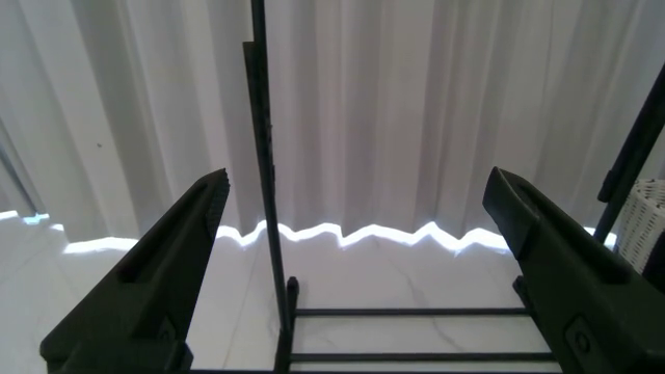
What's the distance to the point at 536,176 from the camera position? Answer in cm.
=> 107.0 cm from the camera.
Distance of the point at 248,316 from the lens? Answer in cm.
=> I'd say 96.0 cm.
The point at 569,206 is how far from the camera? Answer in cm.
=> Its depth is about 114.2 cm.
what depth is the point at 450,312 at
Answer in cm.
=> Somewhere near 96.6 cm.
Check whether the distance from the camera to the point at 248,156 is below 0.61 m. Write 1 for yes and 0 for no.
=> 0
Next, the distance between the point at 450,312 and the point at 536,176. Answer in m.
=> Around 0.516 m, point to point.
